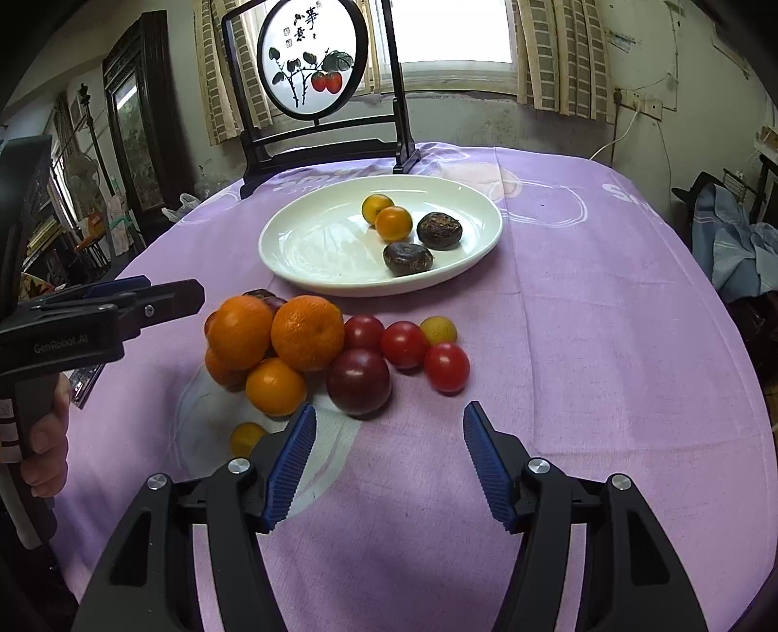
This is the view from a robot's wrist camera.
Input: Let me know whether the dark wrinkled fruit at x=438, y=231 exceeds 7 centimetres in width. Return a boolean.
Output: False
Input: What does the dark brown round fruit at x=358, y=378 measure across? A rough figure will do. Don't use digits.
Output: Four centimetres
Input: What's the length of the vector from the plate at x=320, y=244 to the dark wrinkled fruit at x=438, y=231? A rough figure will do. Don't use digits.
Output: Thirteen centimetres
